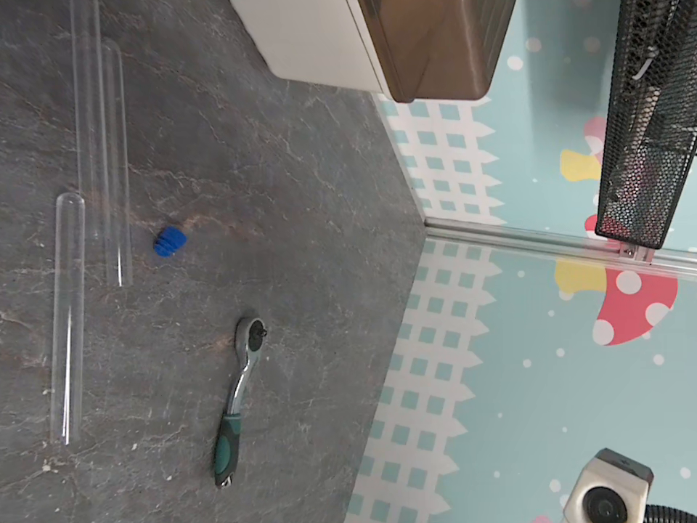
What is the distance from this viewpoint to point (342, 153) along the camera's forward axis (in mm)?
650

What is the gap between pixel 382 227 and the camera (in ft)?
2.585

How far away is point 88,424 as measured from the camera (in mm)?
395

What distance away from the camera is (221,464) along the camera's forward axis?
0.496 meters

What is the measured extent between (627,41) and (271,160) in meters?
0.346

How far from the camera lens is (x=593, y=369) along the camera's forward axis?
2.561ft

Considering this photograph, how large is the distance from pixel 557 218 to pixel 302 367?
53.2 cm

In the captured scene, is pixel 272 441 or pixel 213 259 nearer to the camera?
pixel 213 259

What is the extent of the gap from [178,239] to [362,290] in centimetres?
36.0

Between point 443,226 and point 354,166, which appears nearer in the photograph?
point 354,166

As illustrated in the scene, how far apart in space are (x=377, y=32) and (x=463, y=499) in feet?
2.215

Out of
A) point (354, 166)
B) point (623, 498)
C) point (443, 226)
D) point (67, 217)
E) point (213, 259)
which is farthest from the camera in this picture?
point (443, 226)

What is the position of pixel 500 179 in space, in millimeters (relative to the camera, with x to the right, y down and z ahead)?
(265, -134, 819)

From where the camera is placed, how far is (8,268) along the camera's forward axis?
1.123ft

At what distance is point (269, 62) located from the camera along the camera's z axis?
493 millimetres

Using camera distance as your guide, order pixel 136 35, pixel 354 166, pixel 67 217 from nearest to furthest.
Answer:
pixel 67 217, pixel 136 35, pixel 354 166

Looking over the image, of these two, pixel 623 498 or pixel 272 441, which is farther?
pixel 272 441

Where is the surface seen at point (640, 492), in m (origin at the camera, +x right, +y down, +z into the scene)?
(0.142, 0.107, 0.207)

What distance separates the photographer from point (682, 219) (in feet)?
2.357

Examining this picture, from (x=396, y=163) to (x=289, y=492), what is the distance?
0.473 metres

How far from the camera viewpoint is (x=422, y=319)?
94.6 centimetres

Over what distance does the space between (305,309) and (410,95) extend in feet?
0.916

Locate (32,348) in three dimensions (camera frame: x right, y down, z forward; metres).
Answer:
(-0.182, 0.051, 0.357)
